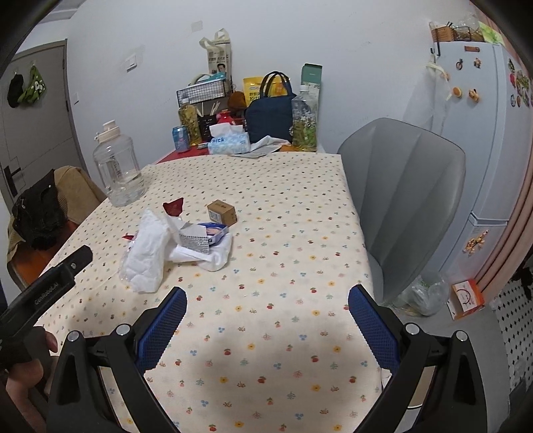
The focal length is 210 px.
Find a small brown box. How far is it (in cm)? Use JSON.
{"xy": [221, 212], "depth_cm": 32.9}
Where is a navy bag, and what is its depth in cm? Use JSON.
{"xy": [269, 115], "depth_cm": 66.4}
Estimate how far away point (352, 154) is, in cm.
64.0
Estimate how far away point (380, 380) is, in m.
0.144
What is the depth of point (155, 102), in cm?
92.5
